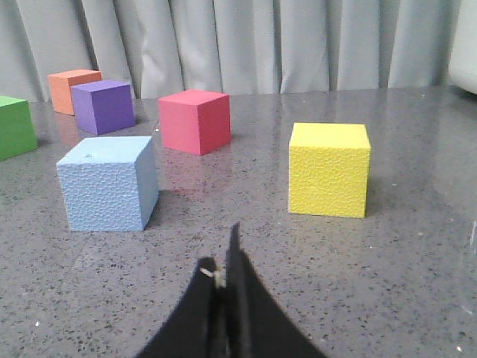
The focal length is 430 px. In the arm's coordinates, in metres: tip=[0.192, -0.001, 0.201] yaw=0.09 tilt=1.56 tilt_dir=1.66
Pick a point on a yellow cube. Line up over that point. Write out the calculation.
Yellow cube: at (328, 170)
Going straight down, the gripper lands: below the picture
Offset right in the picture ≈ 0.078 m
Offset up in the picture ≈ 0.211 m
Picture right, in the arm's axes = (cos(yaw), sin(yaw)) = (cos(0.09), sin(0.09)) = (0.996, 0.090)
Picture up, in the arm's axes = (-sin(yaw), cos(yaw)) = (-0.090, 0.996)
Move = offset right · picture right + offset up · picture up = 0.078 · (0.996, 0.090) + 0.211 · (-0.090, 0.996) = (0.059, 0.217) m
Goal = tip + move = (0.192, -0.001) + (0.059, 0.217) = (0.251, 0.216) m
Distance to move = √(0.059² + 0.217²) = 0.225 m
Lined up before moving (within 0.02 m)? 0.225 ≥ 0.02, so no
